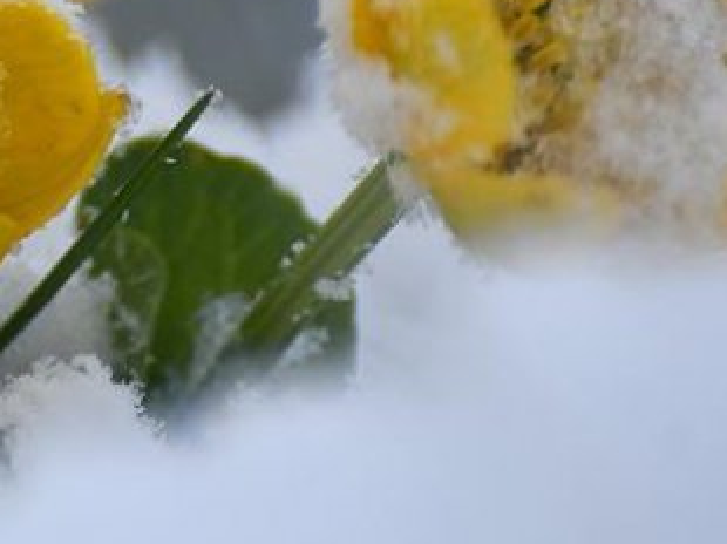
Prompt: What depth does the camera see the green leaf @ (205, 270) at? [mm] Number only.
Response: 212

